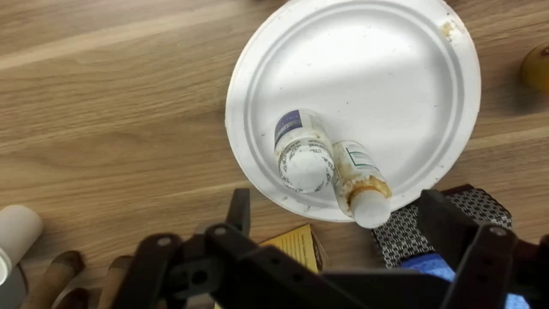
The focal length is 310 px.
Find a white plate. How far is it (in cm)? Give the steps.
Location: (369, 61)
Edge pixels: (225, 110), (478, 110)
Size in pixels = 478 − 225 = 253 px
Real size ≈ 21.8 cm
Distance from the camera = focal length × real size ÷ size in pixels = 310 × 21.8 ÷ 253 = 26.7 cm
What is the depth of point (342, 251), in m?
0.366
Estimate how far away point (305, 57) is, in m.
0.270
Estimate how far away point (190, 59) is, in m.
0.274
